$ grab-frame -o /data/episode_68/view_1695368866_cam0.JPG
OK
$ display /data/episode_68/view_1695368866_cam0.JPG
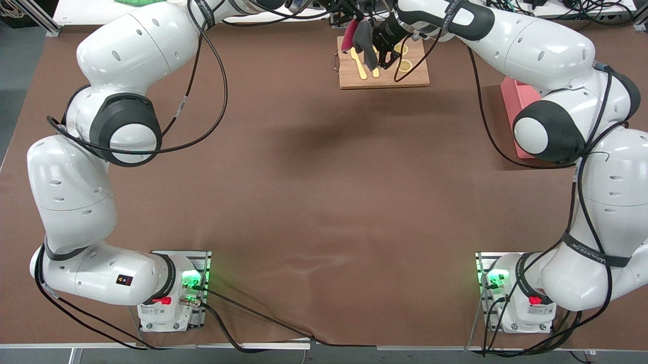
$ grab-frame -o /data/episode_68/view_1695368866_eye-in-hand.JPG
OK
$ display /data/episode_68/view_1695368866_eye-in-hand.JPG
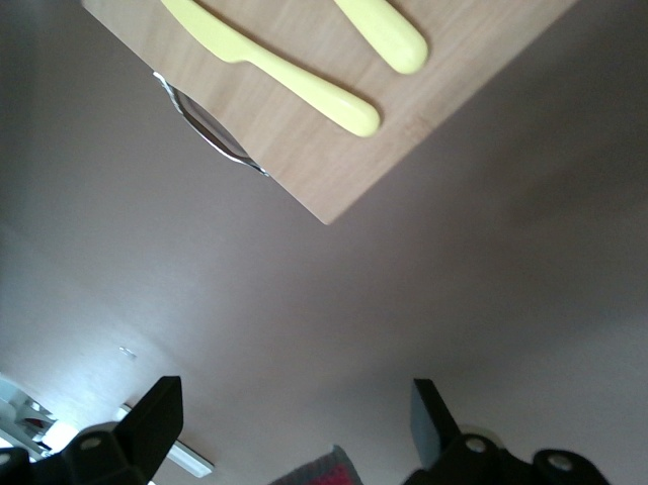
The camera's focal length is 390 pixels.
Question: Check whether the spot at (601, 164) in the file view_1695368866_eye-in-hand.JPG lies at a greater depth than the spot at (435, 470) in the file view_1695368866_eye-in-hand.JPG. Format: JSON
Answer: {"result": true}

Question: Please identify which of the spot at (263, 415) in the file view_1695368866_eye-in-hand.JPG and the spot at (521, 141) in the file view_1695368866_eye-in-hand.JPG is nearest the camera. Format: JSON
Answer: {"result": "spot at (521, 141) in the file view_1695368866_eye-in-hand.JPG"}

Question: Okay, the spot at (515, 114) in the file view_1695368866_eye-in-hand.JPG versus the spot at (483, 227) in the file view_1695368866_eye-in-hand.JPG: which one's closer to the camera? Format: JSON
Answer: {"result": "spot at (515, 114) in the file view_1695368866_eye-in-hand.JPG"}

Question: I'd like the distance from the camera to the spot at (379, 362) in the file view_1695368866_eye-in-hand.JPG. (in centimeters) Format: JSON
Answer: {"result_cm": 40.9}

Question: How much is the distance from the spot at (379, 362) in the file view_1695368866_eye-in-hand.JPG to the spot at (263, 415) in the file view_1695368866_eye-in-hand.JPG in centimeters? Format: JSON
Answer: {"result_cm": 26.9}

